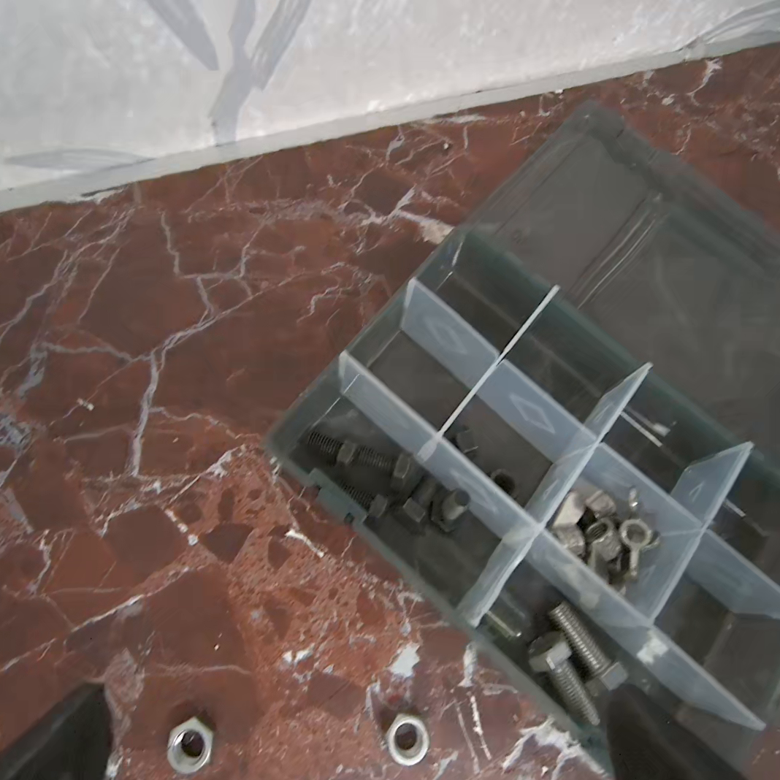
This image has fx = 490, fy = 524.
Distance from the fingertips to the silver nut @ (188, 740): 0.236 m.
